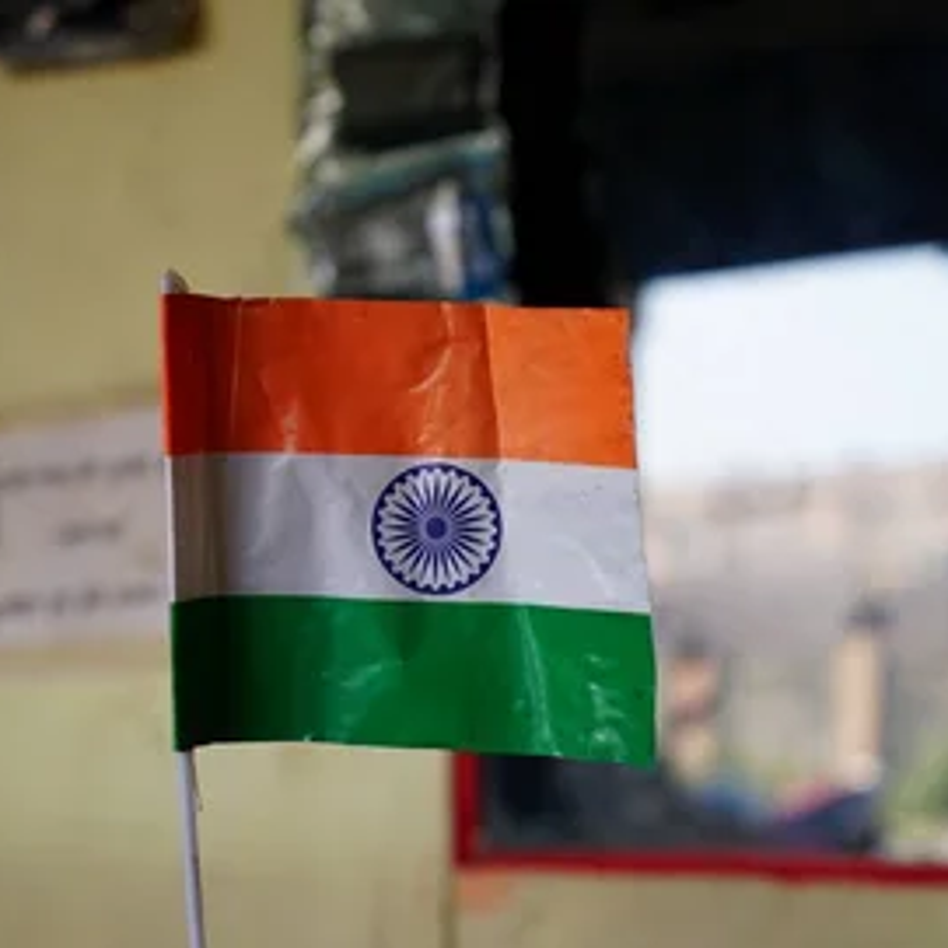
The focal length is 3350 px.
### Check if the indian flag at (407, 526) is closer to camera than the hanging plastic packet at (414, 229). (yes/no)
yes

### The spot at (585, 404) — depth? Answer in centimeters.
111.7 cm

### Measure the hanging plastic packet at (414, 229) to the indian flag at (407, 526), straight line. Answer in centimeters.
47.1 cm

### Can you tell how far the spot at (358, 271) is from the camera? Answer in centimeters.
157.6 cm

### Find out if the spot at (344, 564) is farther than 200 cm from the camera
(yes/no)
no

